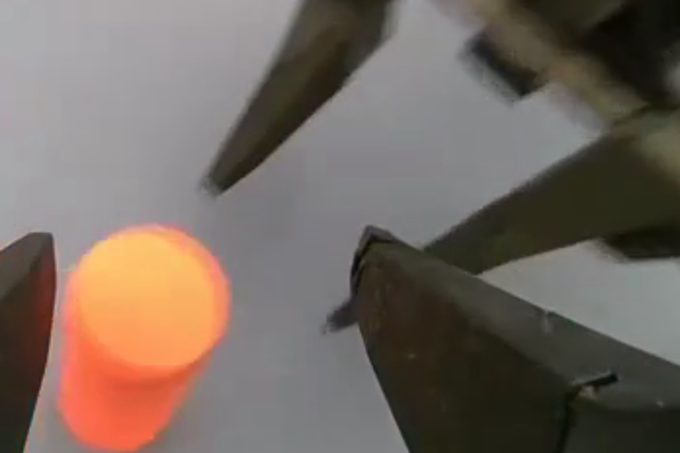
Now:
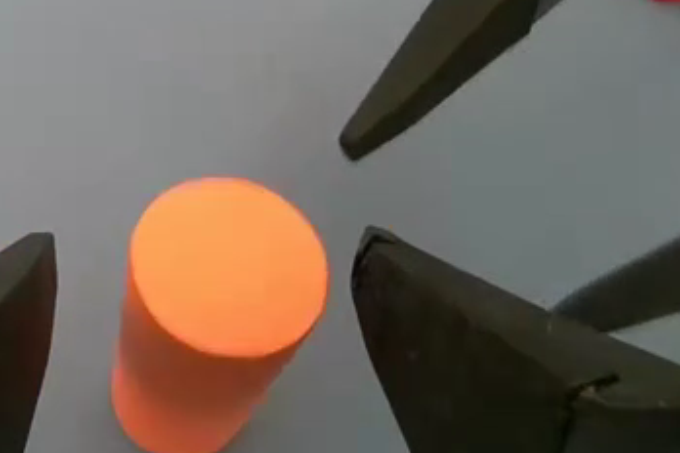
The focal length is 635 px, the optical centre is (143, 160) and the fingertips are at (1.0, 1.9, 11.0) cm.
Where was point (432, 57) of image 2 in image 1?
[268, 116]
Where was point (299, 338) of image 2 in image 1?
[204, 353]
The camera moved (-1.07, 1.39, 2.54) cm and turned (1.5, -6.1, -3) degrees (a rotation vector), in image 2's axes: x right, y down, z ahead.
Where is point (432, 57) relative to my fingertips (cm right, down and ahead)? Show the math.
Same point in image 1: (268, 116)
Lens distortion: small
Without the rotation = (268, 116) rotated by (-1.5, 6.1, 3) degrees = (342, 140)
Disparity in x = 342 - 432 = -90 px
Pixels from centre = 342 - 143 = 199 px
Depth = (focal length * move right - pixels from centre * move ahead) / disparity = (635 * (-1.07) - 199 * 2.54) / (-90) = (-679.45 - 505.46) / (-90) = -1184.91 / (-90) = 13.2 cm
Right of the camera = (x - centre x) * depth / focal length = (432 - 143) * 13.2 / 635 = 6.0 cm
Down from the camera = (y - centre y) * depth / focal length = (57 - 160) * 13.2 / 635 = -2.1 cm
From the fingertips = (right, down, depth) - fingertips = (6.0, -2.1, 13.2) - (1.0, 1.9, 11.0) = (5.0, -4.0, 2.2) cm
Would the fingertips close on that exact spot? no
